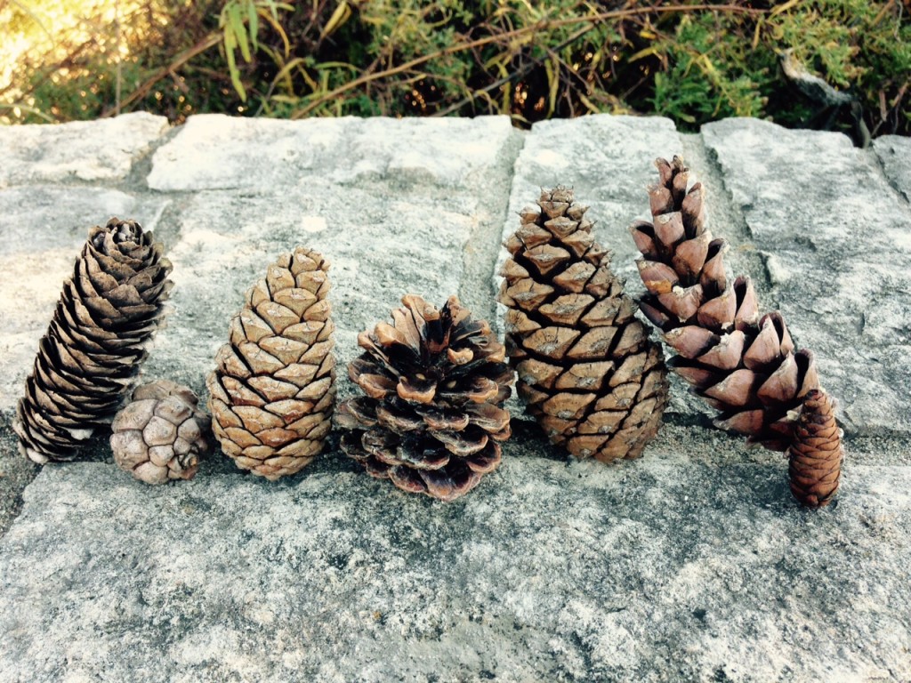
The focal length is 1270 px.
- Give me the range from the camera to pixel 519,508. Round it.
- Roughly 47 centimetres from the viewpoint.
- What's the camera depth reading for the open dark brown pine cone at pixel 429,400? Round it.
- Roughly 44 centimetres.
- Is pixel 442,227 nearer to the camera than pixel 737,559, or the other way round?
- Pixel 737,559 is closer.
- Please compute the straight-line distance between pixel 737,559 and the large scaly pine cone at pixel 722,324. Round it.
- That's roughly 8 centimetres.
